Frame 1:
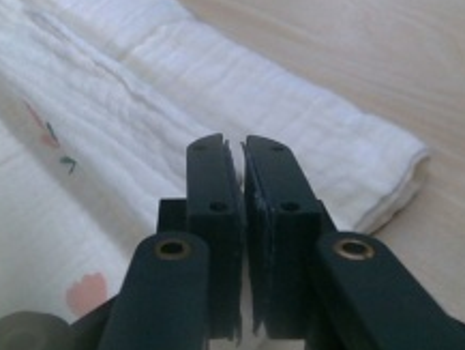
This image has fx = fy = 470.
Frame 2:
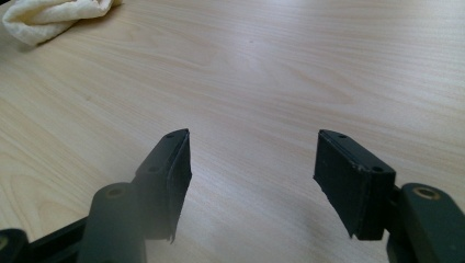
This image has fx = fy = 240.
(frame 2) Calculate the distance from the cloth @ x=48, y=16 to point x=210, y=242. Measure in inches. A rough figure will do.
Roughly 14 inches.
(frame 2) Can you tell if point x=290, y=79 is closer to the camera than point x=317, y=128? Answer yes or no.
No.
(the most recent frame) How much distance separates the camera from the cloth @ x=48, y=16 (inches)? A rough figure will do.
Roughly 12 inches.
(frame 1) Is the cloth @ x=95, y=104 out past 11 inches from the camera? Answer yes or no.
No.
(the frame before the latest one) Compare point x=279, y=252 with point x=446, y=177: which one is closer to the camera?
Point x=279, y=252.
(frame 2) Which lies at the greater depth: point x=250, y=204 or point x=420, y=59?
Point x=420, y=59.
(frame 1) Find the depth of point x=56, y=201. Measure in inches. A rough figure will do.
Roughly 7 inches.
